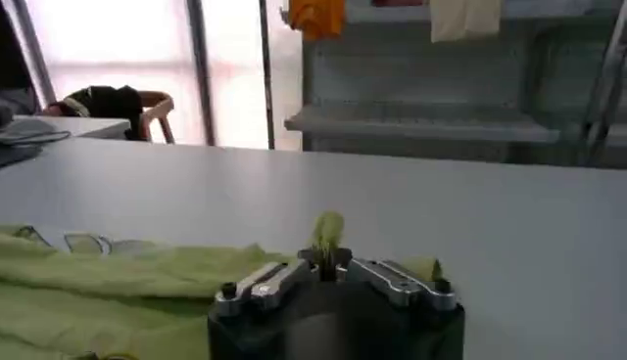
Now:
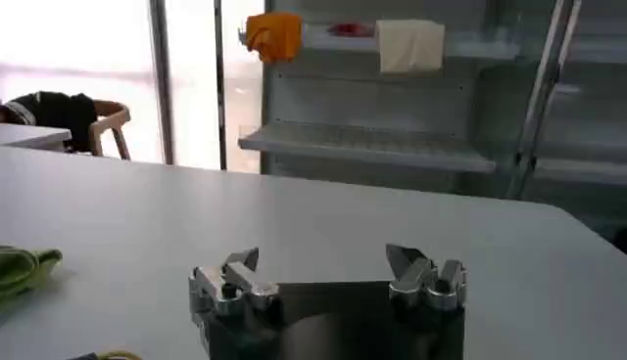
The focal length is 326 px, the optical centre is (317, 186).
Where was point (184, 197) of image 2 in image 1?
[257, 176]
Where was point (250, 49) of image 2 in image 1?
[293, 28]
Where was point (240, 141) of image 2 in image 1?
[285, 122]
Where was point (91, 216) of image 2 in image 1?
[177, 198]
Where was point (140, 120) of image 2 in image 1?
[182, 108]
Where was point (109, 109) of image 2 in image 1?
[154, 98]
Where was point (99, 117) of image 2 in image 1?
[145, 108]
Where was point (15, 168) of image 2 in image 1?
[94, 157]
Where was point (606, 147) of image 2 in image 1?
out of view
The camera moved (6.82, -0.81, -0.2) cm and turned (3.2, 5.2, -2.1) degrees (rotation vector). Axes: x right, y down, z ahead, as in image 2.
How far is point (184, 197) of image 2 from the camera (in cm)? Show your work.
In image 1: (257, 176)
Lens distortion: small
Corrected for the turn = (257, 176) rotated by (-3.2, -5.2, 2.1) degrees = (226, 191)
Shift in x = 226 − 184 = 42 px
Pixels from centre = 226 − 317 = -91 px
Depth = (focal length × move right − pixels from centre × move ahead) ÷ shift = (326 × 6.82 − (-91) × (-0.2)) ÷ 42 = (2223.32 − 18.2) ÷ 42 = 2205.12 ÷ 42 = 52.5 cm
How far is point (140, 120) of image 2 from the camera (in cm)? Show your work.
In image 1: (182, 108)
Lens distortion: small
Corrected for the turn = (182, 108) rotated by (-3.2, -5.2, 2.1) degrees = (151, 119)
Shift in x = 151 − 140 = 11 px
Pixels from centre = 151 − 317 = -166 px
Depth = (focal length × move right − pixels from centre × move ahead) ÷ shift = (326 × 6.82 − (-166) × (-0.2)) ÷ 11 = (2223.32 − 33.2) ÷ 11 = 2190.12 ÷ 11 = 199.1 cm
